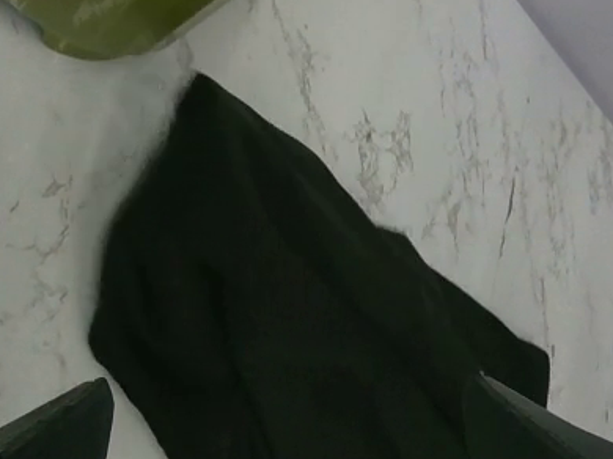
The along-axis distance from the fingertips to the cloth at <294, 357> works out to 0.14m.
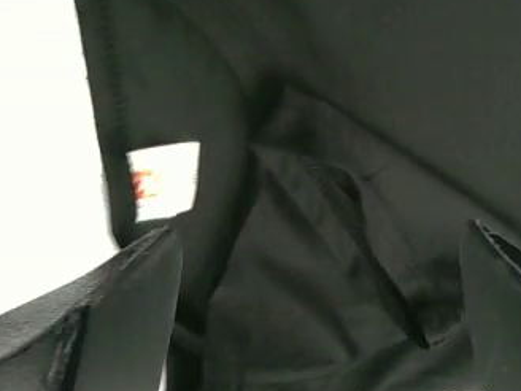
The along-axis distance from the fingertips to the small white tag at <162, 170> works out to 0.07m.
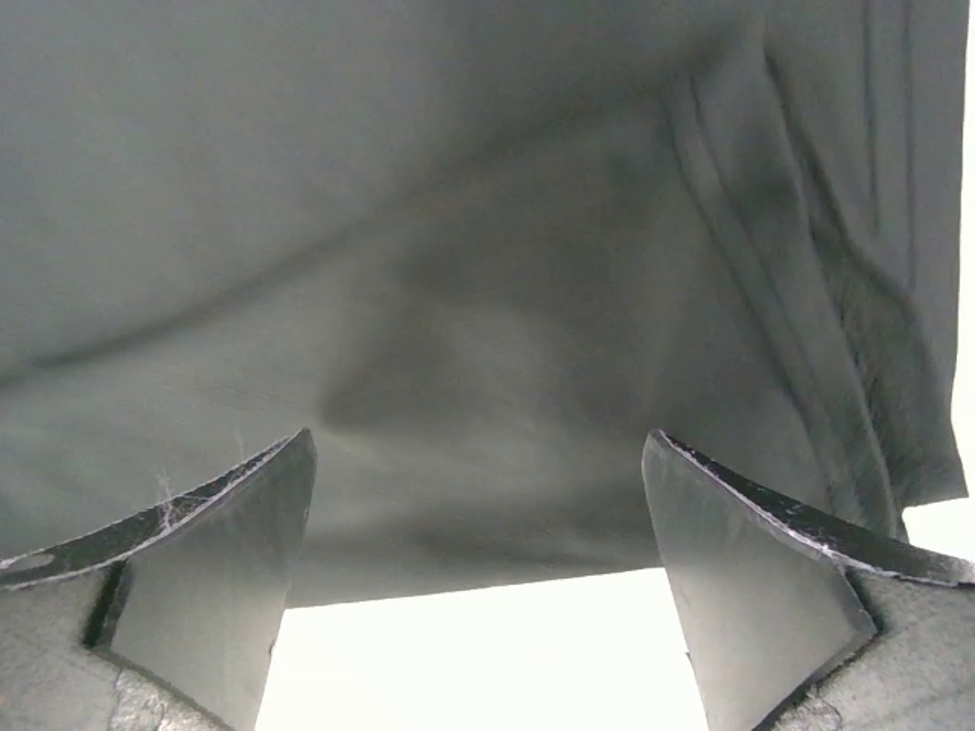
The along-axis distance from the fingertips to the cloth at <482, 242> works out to 0.04m.
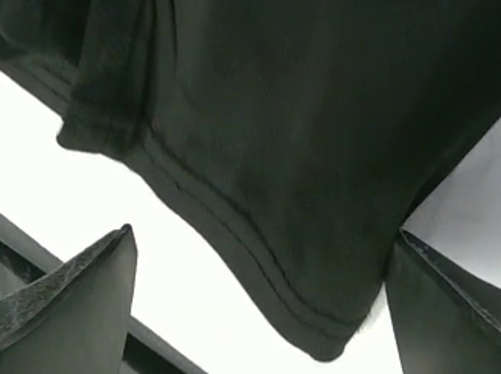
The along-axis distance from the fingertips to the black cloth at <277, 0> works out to 0.04m.
